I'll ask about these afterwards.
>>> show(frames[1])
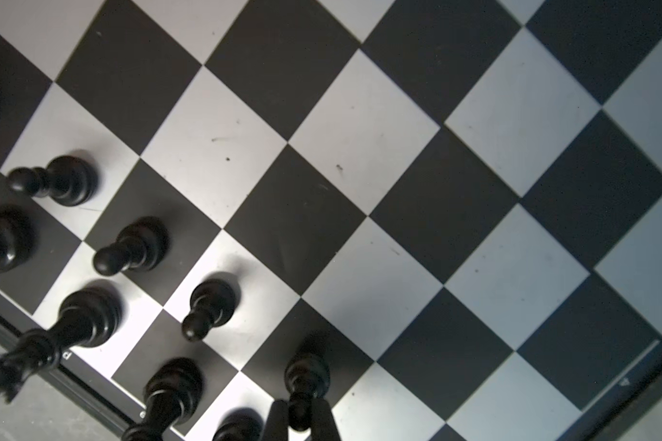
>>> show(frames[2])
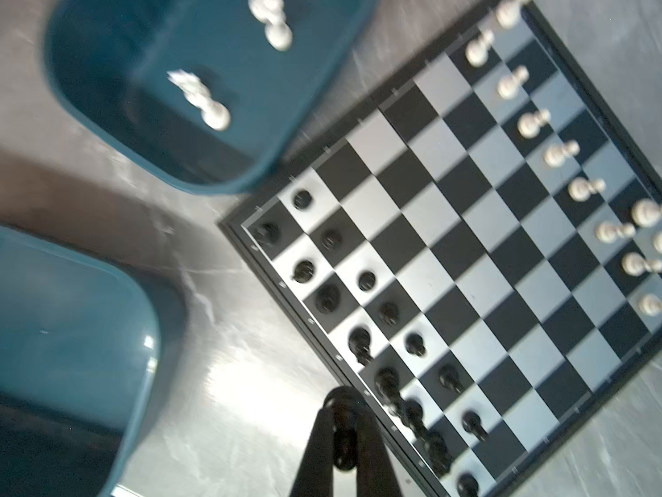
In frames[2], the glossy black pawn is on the right.
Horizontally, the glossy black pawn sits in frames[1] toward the left.
